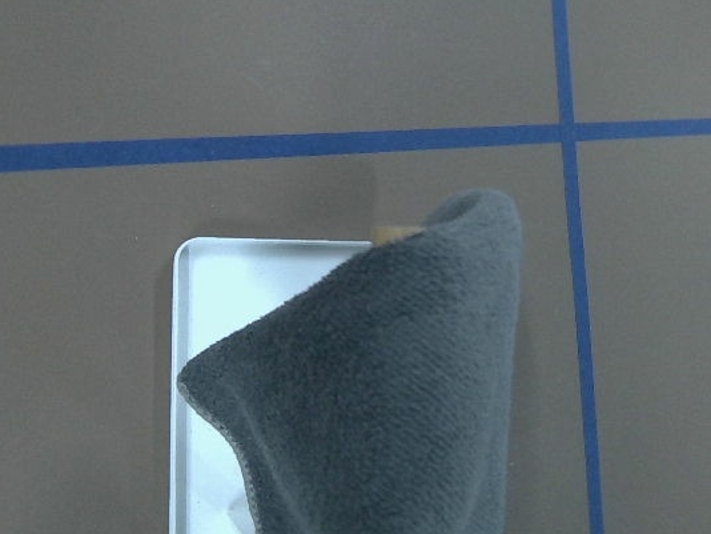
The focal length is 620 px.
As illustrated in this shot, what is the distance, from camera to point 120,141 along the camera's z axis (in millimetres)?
248

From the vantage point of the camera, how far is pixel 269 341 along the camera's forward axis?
0.161 meters

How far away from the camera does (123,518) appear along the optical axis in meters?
0.251

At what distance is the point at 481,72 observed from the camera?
1.049 feet

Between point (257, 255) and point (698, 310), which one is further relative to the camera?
point (698, 310)

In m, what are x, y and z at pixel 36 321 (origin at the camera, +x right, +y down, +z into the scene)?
(-0.123, 0.021, 0.237)

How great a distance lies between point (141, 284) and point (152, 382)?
0.041m

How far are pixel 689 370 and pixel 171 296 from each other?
31.9 cm

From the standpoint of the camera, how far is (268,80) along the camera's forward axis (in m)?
0.273

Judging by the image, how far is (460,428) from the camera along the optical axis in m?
0.146

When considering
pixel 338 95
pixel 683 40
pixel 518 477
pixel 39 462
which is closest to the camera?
pixel 39 462

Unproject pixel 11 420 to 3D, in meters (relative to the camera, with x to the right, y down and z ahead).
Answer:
(-0.131, 0.058, 0.234)

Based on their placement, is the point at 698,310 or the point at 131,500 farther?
the point at 698,310

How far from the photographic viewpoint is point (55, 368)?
0.240 metres

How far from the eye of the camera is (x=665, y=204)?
0.377 meters

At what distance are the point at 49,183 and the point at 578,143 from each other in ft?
0.880

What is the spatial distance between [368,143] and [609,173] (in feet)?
0.504

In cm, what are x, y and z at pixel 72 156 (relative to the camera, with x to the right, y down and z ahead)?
(-11.0, -4.3, 24.1)

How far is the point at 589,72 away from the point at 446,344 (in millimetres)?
262

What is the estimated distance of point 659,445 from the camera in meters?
0.379

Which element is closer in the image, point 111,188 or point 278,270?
point 111,188

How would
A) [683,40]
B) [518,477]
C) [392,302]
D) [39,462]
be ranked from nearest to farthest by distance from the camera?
[392,302]
[39,462]
[518,477]
[683,40]

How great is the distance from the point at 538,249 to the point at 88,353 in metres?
0.229
